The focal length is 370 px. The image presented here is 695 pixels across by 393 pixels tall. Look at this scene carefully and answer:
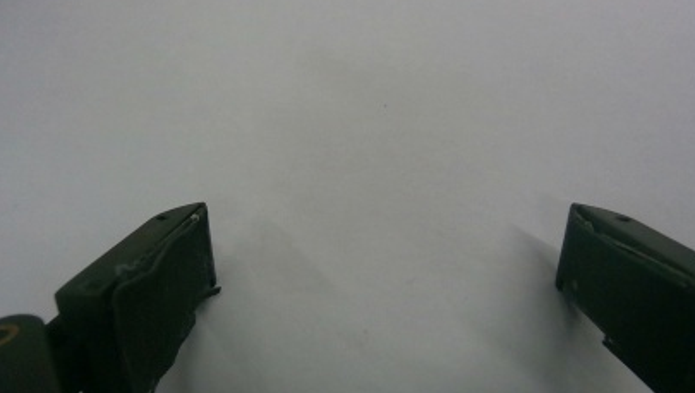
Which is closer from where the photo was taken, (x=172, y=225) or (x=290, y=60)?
(x=172, y=225)

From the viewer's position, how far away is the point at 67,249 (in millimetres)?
104

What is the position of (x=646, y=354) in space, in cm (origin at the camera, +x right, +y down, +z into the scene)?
(5.1, 2.7, 6.3)

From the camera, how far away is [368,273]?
99 mm

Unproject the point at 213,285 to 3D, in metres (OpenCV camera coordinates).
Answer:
(-0.035, 0.023, 0.098)

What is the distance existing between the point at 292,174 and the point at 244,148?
0.73 inches

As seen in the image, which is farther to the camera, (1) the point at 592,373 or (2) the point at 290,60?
(2) the point at 290,60

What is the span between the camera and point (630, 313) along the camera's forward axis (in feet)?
0.214

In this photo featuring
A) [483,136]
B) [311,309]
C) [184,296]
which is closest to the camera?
[184,296]

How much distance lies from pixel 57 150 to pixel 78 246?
0.120 feet

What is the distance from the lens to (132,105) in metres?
0.127

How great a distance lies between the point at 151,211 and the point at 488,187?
0.326 ft

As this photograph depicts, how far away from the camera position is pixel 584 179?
11.2cm

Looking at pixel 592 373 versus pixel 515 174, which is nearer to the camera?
pixel 592 373

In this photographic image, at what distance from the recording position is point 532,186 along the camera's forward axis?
0.111 m

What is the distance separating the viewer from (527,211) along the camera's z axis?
107 millimetres

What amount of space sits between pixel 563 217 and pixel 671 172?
41 millimetres

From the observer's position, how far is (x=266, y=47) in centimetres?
13.9

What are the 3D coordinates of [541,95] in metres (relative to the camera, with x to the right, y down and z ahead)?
(0.067, -0.035, 0.127)

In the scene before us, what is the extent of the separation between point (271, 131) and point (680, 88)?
5.63 inches

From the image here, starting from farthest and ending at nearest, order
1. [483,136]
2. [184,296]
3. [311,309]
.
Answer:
[483,136], [311,309], [184,296]

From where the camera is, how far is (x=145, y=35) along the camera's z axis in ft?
0.467

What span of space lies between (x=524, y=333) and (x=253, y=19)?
0.465 feet
